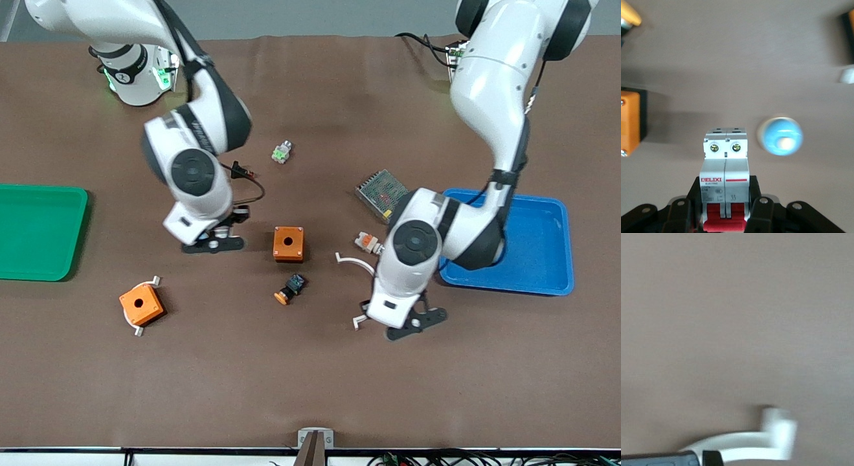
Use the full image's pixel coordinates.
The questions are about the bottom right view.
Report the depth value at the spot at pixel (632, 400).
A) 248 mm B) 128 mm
A)
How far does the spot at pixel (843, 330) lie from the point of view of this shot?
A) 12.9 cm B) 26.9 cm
B)
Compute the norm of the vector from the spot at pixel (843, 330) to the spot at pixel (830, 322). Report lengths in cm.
1.0 cm
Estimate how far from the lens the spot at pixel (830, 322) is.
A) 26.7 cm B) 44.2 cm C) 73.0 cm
A)
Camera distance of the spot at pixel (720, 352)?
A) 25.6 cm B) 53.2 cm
A)
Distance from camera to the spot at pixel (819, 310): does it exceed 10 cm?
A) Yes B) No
A)
